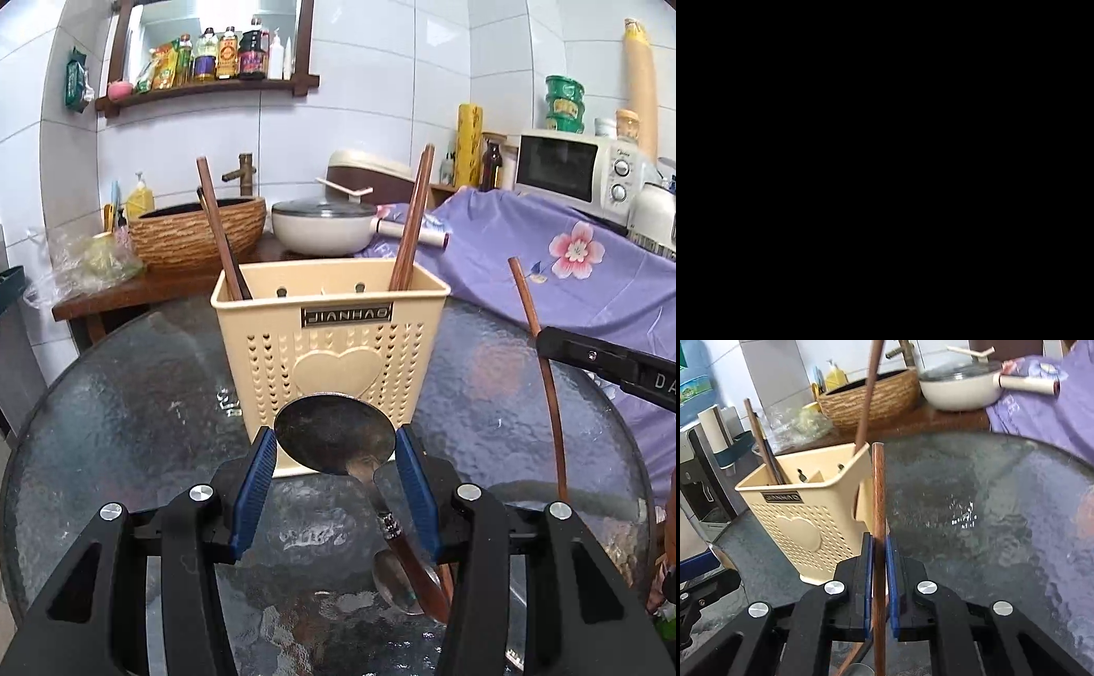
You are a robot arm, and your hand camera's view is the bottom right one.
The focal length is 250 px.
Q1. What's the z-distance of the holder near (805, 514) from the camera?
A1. 20.9 cm

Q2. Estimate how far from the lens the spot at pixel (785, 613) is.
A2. 7.4 cm

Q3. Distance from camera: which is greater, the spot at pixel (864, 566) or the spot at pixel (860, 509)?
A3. the spot at pixel (860, 509)

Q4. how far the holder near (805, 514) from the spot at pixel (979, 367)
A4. 66.3 cm

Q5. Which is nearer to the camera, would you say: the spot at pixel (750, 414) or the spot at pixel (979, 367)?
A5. the spot at pixel (750, 414)

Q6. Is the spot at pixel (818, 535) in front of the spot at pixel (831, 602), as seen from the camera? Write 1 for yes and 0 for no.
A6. 0

